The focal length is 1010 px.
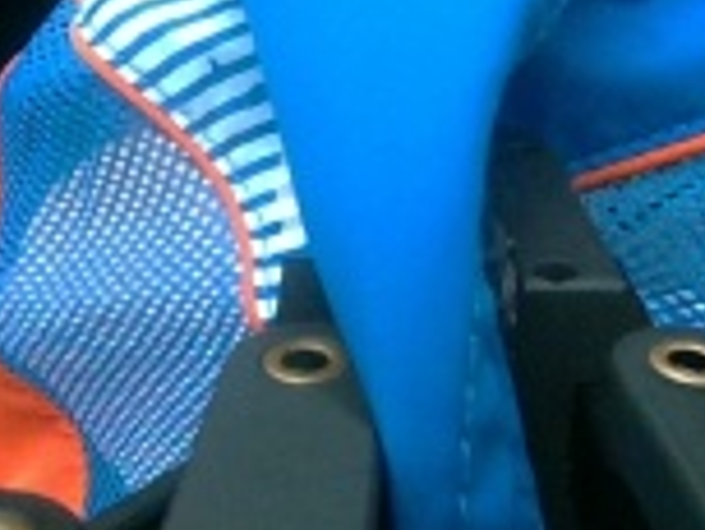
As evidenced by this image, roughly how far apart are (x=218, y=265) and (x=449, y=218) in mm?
47

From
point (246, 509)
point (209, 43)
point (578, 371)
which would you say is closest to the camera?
point (246, 509)

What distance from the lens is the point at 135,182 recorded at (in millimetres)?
124

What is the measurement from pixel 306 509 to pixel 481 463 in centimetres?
1.8

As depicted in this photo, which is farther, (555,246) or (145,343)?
(145,343)

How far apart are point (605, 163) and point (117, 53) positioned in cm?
6.3

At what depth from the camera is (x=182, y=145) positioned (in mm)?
120

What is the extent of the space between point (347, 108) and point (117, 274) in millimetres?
54

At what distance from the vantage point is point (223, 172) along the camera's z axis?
0.386 feet

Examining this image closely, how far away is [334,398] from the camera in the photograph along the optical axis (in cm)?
7.2

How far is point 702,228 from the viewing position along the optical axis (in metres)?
0.124

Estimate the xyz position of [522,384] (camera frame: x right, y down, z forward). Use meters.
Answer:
(0.014, 0.009, 0.082)

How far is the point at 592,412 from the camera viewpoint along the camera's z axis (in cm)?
7.7

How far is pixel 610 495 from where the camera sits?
0.077 metres

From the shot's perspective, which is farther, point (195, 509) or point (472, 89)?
point (472, 89)

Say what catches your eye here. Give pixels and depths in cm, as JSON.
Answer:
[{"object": "cap", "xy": [403, 71], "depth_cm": 8.3}]

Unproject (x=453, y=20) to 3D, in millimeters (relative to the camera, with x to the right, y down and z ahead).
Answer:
(9, -21, 85)

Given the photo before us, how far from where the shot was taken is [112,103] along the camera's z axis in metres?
0.124
